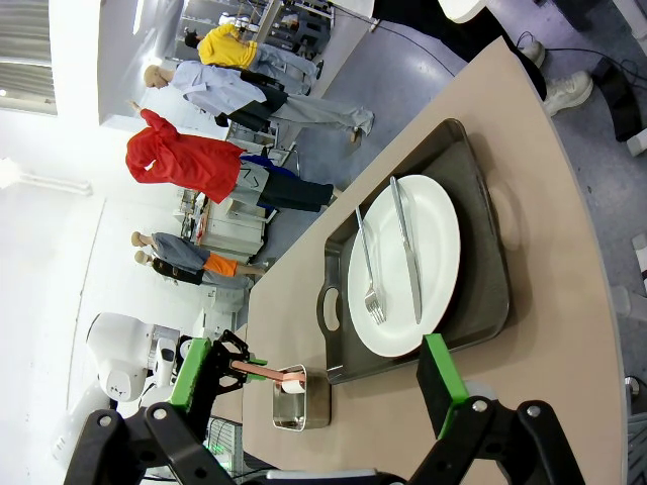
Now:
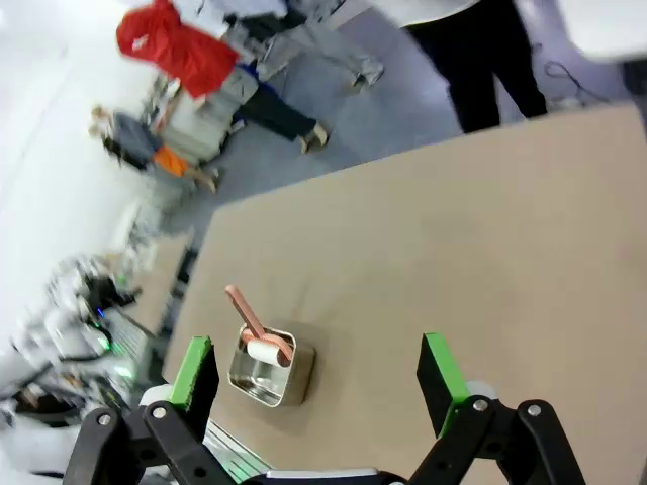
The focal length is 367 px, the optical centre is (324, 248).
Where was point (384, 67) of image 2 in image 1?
[373, 113]
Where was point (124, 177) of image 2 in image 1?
[183, 292]
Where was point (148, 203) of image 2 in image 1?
[213, 310]
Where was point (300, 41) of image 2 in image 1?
[292, 118]
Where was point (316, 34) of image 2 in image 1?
[302, 107]
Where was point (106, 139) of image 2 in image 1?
[154, 261]
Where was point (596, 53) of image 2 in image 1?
[466, 14]
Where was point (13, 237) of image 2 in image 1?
[91, 370]
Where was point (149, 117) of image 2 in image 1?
[188, 230]
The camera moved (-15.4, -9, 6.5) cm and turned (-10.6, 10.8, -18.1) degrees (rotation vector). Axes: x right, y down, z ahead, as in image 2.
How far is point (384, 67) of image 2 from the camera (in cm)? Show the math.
Same point in image 1: (373, 113)
Lens distortion: too large to triangulate
Depth by eye ≈ 239.6 cm
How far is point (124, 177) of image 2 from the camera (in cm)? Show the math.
Same point in image 1: (183, 292)
Lens distortion: too large to triangulate
Depth by eye ≈ 462.5 cm
